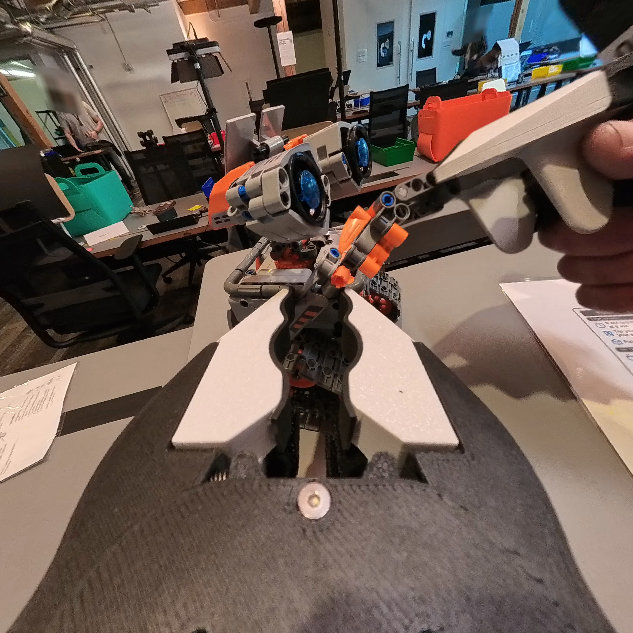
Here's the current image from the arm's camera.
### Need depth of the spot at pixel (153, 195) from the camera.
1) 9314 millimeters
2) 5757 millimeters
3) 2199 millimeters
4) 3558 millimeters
3) 2199 millimeters

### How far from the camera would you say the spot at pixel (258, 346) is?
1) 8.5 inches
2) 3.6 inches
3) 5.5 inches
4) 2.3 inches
2) 3.6 inches

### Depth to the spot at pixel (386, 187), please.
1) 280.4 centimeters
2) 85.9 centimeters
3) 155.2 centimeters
3) 155.2 centimeters

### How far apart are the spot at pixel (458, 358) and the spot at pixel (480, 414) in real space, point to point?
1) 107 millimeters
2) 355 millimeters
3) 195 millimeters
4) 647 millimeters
3) 195 millimeters

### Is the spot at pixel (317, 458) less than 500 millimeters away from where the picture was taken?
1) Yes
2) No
1) Yes

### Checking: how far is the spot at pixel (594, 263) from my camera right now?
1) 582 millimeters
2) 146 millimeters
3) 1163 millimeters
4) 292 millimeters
2) 146 millimeters

